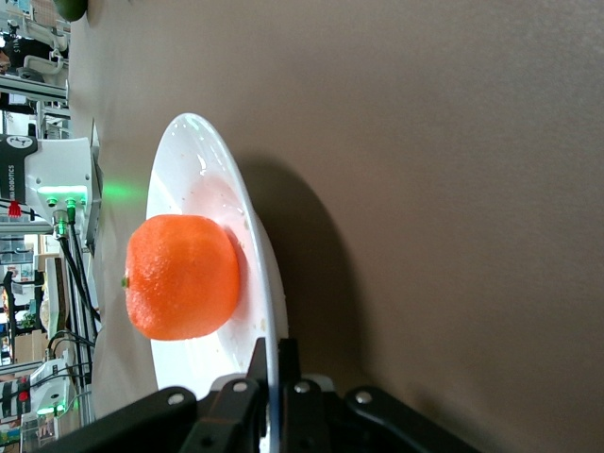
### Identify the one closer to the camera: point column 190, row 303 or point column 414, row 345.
point column 414, row 345

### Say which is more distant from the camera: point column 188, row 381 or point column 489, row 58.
point column 188, row 381

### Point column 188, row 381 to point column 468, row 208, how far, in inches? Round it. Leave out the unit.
8

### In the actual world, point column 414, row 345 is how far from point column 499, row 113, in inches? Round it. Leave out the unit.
3

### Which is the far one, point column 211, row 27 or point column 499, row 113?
point column 211, row 27

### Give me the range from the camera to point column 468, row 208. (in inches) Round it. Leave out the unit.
4

